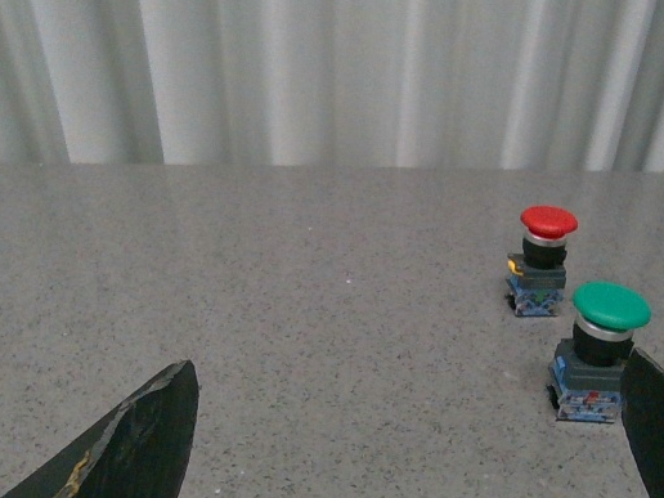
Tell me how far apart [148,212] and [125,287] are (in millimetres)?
150

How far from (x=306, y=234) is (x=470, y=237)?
0.16 meters

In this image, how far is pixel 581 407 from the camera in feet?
0.91

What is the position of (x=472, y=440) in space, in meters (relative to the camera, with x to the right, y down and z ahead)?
(0.077, 0.105, 0.274)

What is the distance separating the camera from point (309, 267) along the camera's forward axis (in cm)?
44.3

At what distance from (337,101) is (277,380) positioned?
440mm

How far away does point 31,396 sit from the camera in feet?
1.01

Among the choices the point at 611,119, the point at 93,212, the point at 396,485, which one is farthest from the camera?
the point at 611,119

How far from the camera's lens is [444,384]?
313mm

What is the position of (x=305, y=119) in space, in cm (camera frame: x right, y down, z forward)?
(-3.3, -16.5, 66.1)

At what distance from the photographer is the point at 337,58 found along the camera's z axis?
0.64m

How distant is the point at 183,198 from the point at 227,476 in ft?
1.25

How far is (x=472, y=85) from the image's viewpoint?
64.0 centimetres

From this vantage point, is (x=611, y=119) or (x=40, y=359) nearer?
(x=40, y=359)

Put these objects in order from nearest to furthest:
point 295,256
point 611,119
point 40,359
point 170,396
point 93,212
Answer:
point 170,396 → point 40,359 → point 295,256 → point 93,212 → point 611,119

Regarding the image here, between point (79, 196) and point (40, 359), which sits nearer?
point (40, 359)

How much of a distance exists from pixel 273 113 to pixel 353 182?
5.30 inches

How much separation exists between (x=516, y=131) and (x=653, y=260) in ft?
0.84

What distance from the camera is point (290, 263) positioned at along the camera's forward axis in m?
0.45

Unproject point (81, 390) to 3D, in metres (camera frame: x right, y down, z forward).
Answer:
(-0.151, 0.086, 0.313)

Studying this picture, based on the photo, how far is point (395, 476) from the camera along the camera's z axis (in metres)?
0.26

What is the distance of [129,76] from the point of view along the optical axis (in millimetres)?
673

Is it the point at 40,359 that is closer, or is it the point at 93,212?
the point at 40,359
